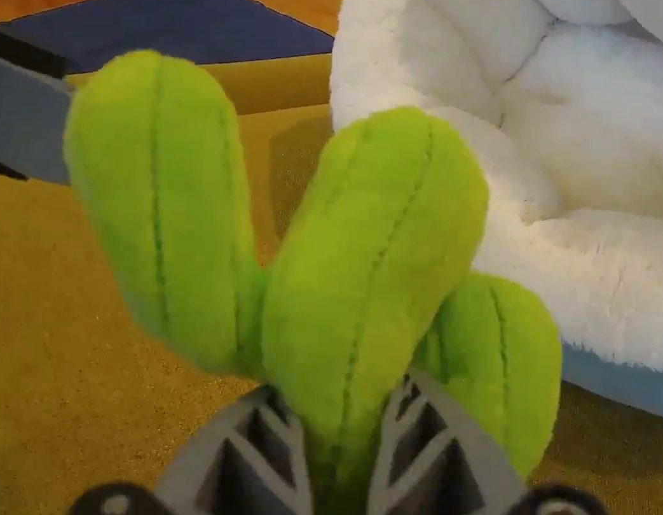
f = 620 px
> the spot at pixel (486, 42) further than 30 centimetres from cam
Yes.
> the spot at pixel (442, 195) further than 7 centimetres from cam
Yes.
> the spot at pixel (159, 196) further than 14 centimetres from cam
No.
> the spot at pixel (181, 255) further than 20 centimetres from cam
No.
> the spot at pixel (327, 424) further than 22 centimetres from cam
No.
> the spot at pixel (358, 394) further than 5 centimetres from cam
Yes.
